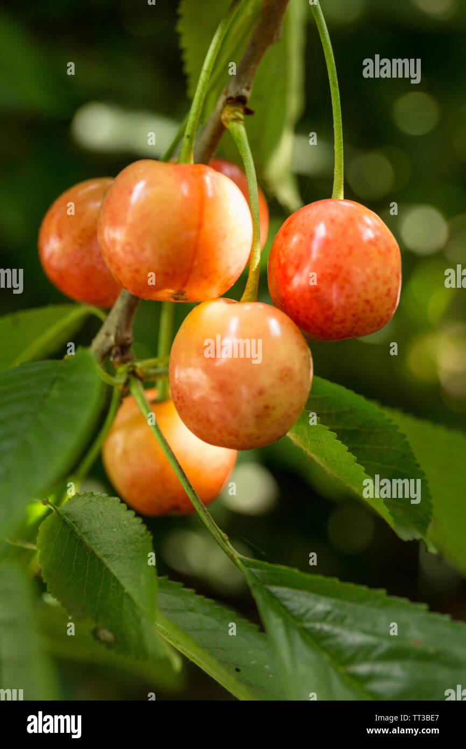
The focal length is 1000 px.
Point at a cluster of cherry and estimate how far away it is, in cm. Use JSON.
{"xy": [203, 264], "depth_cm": 14.6}
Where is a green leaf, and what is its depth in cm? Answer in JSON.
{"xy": [103, 569], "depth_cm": 15.6}
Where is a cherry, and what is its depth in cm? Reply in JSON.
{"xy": [174, 230], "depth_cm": 14.4}
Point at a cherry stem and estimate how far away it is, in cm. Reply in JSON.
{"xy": [253, 190], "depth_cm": 15.2}
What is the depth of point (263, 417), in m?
0.141
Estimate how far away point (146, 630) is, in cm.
14.6
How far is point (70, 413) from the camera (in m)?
0.137
